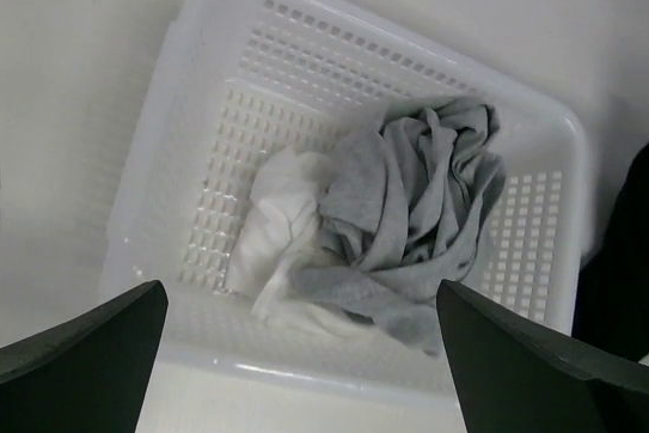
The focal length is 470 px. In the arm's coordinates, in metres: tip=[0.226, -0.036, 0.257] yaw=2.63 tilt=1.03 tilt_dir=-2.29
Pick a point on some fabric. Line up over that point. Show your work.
Fabric: at (417, 184)
Going straight down, the gripper lands at: (208, 288)
Error right in the picture ≈ 0.142 m
Error up in the picture ≈ 0.076 m
Picture right, in the arm's axes = (cos(yaw), sin(yaw)) = (cos(2.63), sin(2.63)) = (-0.872, 0.490)
Picture up, in the arm's axes = (-sin(yaw), cos(yaw)) = (-0.490, -0.872)
Move = error right × picture right + error up × picture up = 0.142 × (-0.872, 0.490) + 0.076 × (-0.490, -0.872) = (-0.161, 0.003) m
Target = tip + move = (0.226, -0.036) + (-0.161, 0.003) = (0.065, -0.033) m
Length of the move = √((-0.161)² + 0.003²) = 0.161 m
Lined up before moving (within 0.02 m)? 0.161 ≥ 0.02, so no
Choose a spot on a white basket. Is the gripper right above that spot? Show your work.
White basket: at (271, 65)
Going straight down, the gripper lands at: (208, 288)
Error right in the picture ≈ 0.044 m
Error up in the picture ≈ 0.183 m
Picture right, in the arm's axes = (cos(yaw), sin(yaw)) = (cos(2.63), sin(2.63)) = (-0.872, 0.490)
Picture up, in the arm's axes = (-sin(yaw), cos(yaw)) = (-0.490, -0.872)
Move = error right × picture right + error up × picture up = 0.044 × (-0.872, 0.490) + 0.183 × (-0.490, -0.872) = (-0.128, -0.138) m
Target = tip + move = (0.226, -0.036) + (-0.128, -0.138) = (0.098, -0.174) m
Length of the move = √((-0.128)² + (-0.138)²) = 0.188 m
Lined up (within 0.02 m)? 0.188 ≥ 0.02, so no
